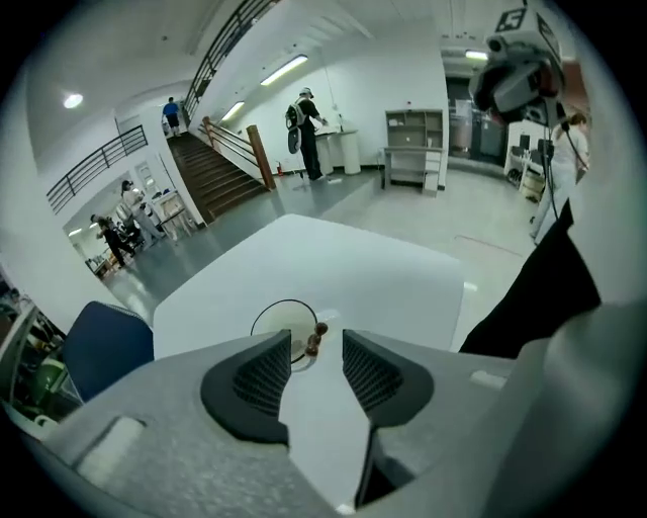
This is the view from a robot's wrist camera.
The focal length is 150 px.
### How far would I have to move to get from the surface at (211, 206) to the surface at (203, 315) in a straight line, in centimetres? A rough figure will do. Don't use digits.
Two hundred eighty-one centimetres.

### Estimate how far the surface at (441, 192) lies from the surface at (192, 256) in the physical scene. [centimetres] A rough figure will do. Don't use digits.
Three hundred seventy-seven centimetres.

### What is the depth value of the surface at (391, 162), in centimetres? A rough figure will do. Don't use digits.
Two hundred thirty centimetres.

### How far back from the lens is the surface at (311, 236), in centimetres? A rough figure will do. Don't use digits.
Forty-seven centimetres.

